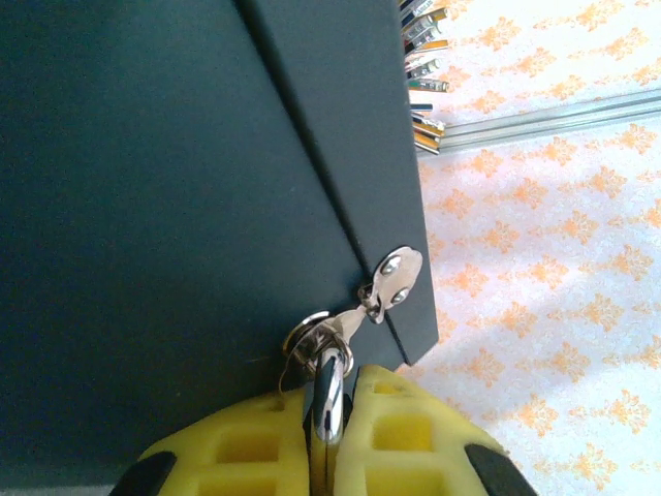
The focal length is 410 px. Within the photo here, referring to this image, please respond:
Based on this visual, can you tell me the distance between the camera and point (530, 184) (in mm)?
710

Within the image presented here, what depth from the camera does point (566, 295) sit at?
2.112 feet

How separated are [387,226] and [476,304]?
2.109ft

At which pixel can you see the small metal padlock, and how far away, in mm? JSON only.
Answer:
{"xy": [327, 422], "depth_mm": 66}

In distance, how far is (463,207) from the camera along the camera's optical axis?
0.728 metres

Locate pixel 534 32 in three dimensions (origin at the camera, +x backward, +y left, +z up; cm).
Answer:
(-55.7, -28.9, 29.9)

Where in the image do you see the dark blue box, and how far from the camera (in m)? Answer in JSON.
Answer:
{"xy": [156, 207], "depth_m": 0.050}

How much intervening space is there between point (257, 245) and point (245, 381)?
3.6cm

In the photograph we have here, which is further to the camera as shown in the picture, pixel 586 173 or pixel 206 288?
pixel 586 173

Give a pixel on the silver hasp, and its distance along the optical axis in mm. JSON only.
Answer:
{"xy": [395, 277], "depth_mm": 99}

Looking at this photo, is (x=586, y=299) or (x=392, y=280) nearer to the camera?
(x=392, y=280)

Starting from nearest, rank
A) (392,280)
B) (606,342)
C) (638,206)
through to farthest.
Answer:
1. (392,280)
2. (606,342)
3. (638,206)

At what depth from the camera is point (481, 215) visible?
715 mm

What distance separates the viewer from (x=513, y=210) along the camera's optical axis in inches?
27.73

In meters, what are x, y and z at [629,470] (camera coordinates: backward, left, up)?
(-0.557, -0.420, -0.306)

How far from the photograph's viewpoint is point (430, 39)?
0.907 ft

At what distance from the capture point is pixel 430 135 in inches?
13.48

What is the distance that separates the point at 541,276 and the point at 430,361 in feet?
0.753

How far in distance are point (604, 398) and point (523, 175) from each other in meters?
0.377

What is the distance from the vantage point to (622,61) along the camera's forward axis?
2.000 feet
